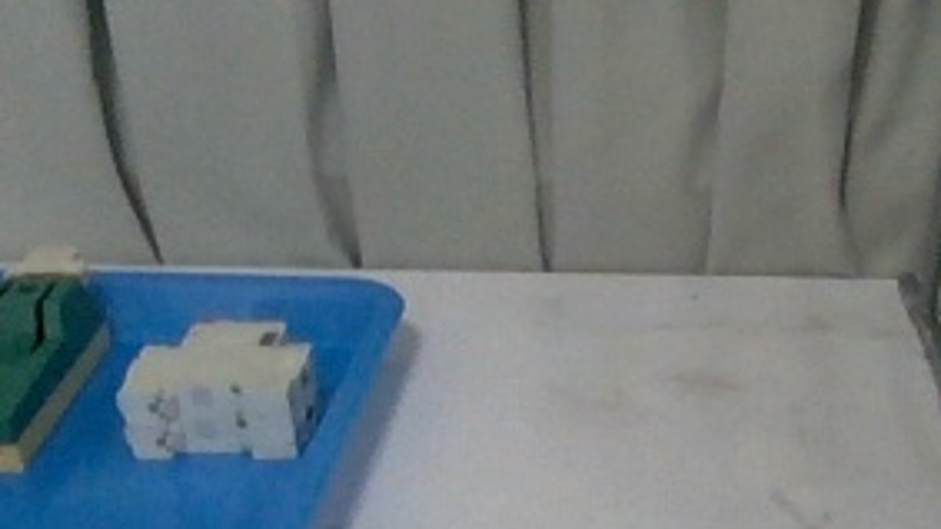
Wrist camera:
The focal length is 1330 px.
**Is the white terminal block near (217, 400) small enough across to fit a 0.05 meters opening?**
Nope.

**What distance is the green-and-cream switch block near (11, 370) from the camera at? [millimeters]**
Approx. 591 millimeters.

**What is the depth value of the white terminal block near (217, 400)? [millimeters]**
Approx. 567 millimeters.

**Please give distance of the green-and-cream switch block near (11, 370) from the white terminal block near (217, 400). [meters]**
Approx. 0.105 meters.

